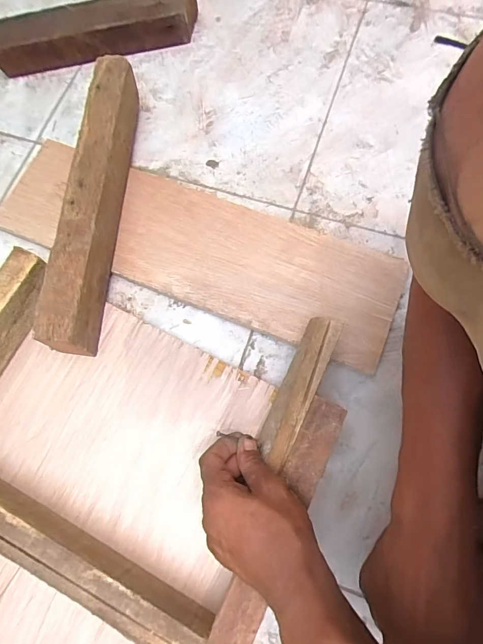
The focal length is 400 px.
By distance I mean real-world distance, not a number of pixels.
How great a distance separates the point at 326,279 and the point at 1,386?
0.398 meters

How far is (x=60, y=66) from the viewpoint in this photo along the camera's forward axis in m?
0.574

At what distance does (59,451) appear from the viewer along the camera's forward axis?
434 millimetres

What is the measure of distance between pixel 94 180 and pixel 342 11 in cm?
49.6

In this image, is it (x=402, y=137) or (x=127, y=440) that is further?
(x=402, y=137)

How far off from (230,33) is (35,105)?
31.0 centimetres

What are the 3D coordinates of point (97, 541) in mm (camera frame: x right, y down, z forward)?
(-141, 215, 388)

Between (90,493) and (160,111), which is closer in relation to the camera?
(90,493)

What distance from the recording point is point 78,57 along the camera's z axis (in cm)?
56.7

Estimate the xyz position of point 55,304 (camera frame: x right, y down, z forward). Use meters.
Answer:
(-0.194, -0.018, 0.413)

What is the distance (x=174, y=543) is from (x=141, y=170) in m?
0.458

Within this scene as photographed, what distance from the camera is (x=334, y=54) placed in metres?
0.600

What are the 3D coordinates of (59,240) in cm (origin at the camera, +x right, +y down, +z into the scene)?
(-19.9, -8.9, 43.4)

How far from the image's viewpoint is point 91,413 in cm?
44.5

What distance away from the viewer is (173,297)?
0.487 metres

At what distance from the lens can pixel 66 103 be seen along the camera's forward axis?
577mm

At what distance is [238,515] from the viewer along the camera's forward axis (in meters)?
0.301

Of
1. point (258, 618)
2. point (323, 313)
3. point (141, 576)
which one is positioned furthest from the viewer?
point (323, 313)

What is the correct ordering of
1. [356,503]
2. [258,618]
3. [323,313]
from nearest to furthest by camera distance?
[258,618] < [356,503] < [323,313]

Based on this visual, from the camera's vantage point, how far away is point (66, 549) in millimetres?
354

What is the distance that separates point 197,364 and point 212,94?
0.397 m

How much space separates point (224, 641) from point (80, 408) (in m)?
0.265
